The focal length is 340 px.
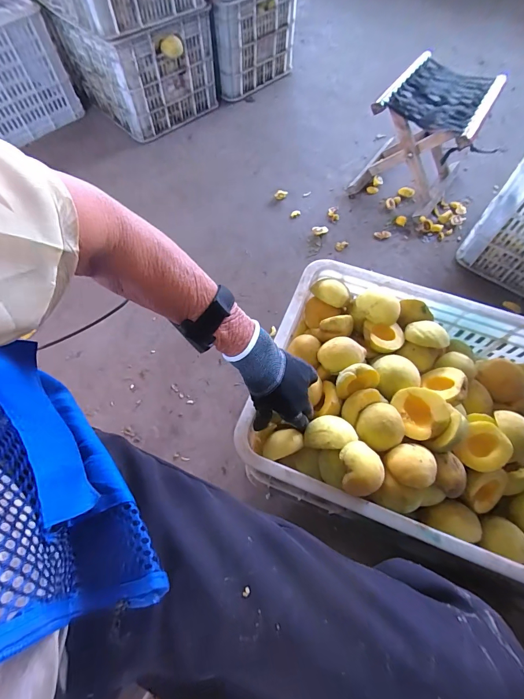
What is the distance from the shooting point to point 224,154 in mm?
1126

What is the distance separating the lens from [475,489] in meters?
0.440

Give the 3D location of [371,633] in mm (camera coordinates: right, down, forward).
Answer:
(69, 180, 215)

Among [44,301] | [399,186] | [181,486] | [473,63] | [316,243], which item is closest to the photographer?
[44,301]

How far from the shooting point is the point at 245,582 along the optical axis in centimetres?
23.8

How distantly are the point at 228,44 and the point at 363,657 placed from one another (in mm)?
1497

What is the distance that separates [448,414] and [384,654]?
289 millimetres

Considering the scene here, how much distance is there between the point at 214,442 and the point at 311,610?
0.481 m

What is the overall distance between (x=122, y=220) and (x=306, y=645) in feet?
1.059

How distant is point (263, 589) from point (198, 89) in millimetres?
1393

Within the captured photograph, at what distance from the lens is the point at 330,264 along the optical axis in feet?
1.879

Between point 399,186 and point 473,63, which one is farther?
point 473,63

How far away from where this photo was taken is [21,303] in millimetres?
195

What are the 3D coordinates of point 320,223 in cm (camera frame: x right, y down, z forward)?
(17.0, -36.4, 98.4)

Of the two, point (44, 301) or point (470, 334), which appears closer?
point (44, 301)

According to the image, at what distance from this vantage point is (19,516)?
18.2 cm

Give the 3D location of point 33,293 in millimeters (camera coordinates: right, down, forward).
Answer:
(-135, -33, 202)

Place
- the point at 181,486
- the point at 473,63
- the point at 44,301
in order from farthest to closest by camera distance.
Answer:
the point at 473,63 > the point at 181,486 > the point at 44,301

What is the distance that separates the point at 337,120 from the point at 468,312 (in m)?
0.967

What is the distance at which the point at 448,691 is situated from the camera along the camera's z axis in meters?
0.197

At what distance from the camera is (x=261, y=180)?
3.573 feet

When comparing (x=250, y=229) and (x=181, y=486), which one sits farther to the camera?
(x=250, y=229)

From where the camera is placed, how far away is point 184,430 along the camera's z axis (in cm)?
70.8
